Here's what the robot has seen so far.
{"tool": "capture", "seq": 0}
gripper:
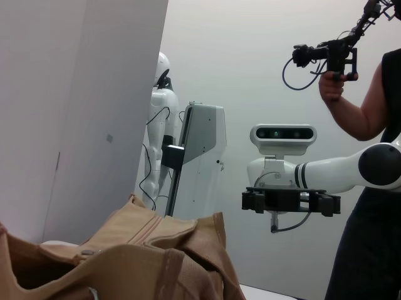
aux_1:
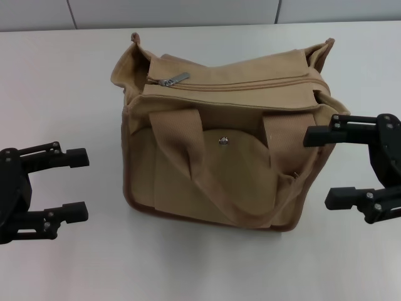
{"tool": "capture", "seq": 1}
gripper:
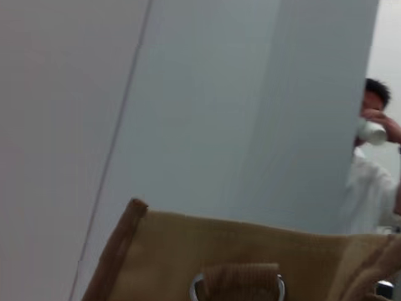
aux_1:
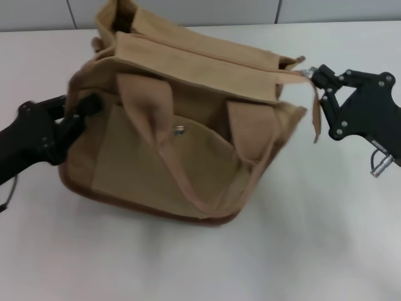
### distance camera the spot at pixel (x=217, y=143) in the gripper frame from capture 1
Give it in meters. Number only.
0.91

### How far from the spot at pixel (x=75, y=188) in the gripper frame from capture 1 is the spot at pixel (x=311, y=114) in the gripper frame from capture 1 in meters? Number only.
0.64

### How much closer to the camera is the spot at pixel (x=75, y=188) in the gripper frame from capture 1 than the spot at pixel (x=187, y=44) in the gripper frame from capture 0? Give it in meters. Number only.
2.09

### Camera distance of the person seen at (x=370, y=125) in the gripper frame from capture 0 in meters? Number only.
1.28

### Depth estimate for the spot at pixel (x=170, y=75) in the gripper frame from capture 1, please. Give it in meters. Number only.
0.79

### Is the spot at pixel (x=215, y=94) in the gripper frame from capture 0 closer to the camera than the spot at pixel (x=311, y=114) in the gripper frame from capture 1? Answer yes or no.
No

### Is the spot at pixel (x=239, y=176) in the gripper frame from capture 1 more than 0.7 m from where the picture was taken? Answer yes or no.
Yes

